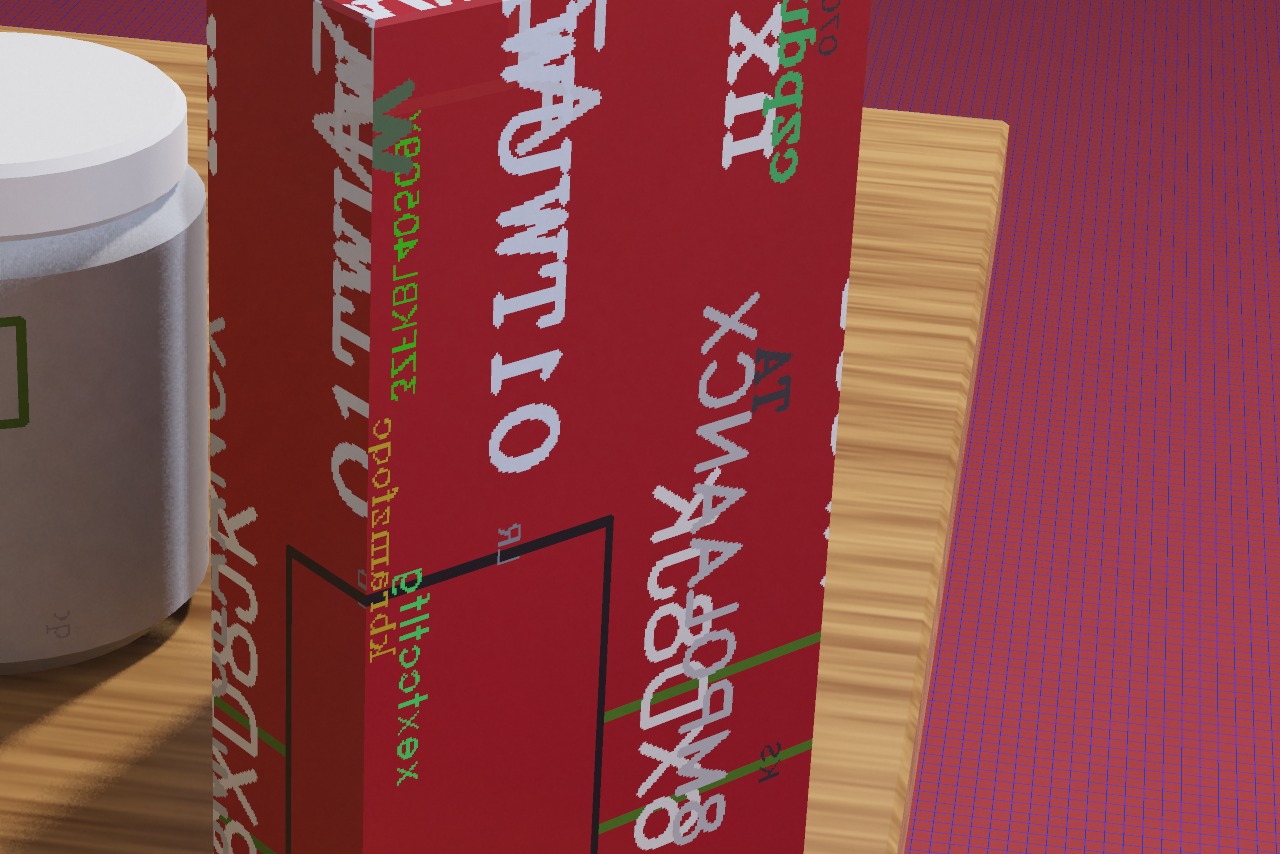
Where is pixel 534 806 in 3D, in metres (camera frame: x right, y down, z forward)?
(-0.016, 0.058, 0.514)

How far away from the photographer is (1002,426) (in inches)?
112.57

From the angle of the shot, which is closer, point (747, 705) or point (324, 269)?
point (324, 269)

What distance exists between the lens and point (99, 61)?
65.0 centimetres

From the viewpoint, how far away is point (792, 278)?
50.9cm

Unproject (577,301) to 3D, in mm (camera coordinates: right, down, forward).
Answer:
(-9, -18, 481)

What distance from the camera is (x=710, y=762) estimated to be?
53.8 centimetres

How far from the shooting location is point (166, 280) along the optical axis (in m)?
0.624

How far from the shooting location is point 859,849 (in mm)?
599

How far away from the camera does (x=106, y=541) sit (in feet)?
2.076

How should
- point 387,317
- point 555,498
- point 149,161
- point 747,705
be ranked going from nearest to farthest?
1. point 387,317
2. point 555,498
3. point 747,705
4. point 149,161

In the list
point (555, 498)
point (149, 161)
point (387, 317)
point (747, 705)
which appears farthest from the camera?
point (149, 161)

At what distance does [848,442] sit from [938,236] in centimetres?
13.2

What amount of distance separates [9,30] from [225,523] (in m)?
0.517

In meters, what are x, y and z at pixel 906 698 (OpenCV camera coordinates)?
(0.052, 0.053, 0.650)

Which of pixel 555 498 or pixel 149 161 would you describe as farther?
pixel 149 161

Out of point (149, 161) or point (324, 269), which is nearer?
point (324, 269)

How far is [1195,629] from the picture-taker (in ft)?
8.340

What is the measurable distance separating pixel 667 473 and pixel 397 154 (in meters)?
0.081

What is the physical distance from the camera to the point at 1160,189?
11.150 feet

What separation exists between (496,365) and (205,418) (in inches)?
7.60

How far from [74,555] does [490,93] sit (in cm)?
20.5

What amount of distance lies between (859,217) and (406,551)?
0.420 meters
